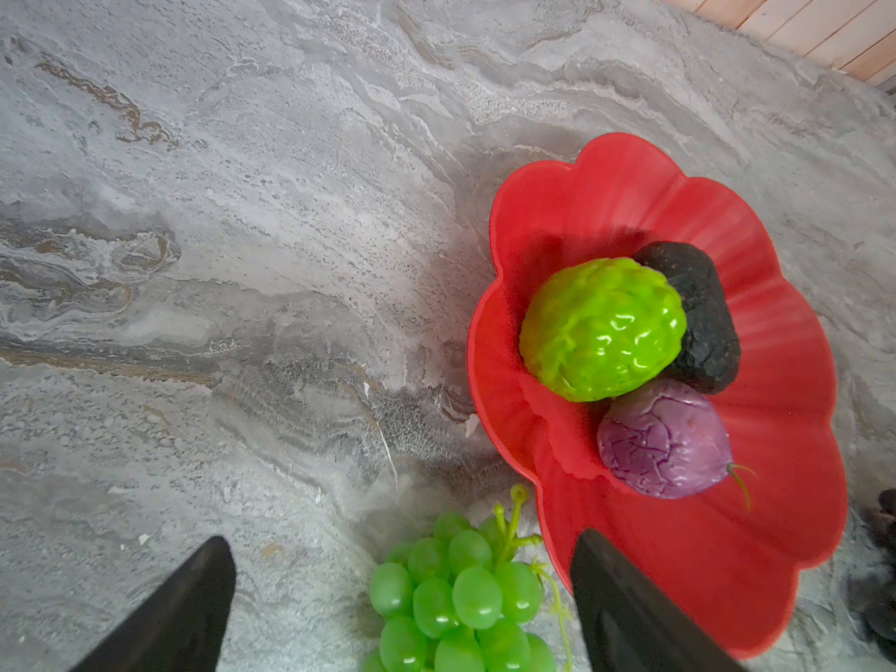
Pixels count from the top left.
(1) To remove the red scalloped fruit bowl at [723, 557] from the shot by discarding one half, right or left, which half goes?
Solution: right
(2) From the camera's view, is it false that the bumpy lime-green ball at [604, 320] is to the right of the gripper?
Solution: no
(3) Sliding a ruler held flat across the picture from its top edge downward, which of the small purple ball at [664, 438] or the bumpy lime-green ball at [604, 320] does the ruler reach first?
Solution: the bumpy lime-green ball
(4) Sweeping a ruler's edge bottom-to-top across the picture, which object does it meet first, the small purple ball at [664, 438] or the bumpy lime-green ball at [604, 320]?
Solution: the small purple ball
